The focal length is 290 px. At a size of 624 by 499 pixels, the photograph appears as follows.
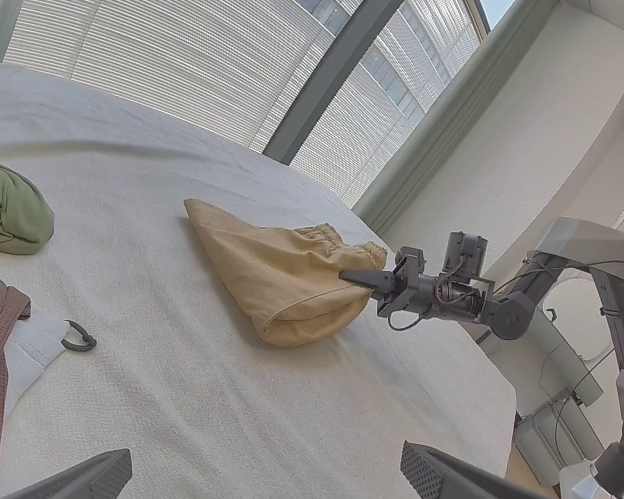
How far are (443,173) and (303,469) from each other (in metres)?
2.224

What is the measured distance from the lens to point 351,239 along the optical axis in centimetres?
98.6

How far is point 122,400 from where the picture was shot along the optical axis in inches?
6.03

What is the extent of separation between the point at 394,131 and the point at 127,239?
6.284 feet

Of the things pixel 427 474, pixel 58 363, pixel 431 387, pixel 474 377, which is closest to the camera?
pixel 427 474

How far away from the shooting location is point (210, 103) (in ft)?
4.077

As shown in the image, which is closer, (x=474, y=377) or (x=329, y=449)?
(x=329, y=449)

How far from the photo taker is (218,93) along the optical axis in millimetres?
1235

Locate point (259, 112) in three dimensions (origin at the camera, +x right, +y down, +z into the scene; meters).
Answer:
(-0.247, -0.704, 1.418)

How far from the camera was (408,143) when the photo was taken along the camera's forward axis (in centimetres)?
184.9

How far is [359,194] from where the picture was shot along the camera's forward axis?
2054 millimetres

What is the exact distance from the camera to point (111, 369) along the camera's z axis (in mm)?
165

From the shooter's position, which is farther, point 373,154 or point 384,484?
point 373,154

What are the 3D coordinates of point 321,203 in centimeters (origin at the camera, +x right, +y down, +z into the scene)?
(4.2, -19.0, 119.9)

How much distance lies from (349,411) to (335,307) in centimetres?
12.2

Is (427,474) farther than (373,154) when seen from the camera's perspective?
No

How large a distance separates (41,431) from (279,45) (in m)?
1.557

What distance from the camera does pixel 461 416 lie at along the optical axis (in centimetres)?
47.2

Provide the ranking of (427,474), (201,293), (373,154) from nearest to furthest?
1. (427,474)
2. (201,293)
3. (373,154)

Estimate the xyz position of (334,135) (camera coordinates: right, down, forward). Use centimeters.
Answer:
(13.7, -65.3, 166.2)

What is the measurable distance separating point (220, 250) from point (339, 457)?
0.882ft

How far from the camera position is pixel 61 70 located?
2.502ft
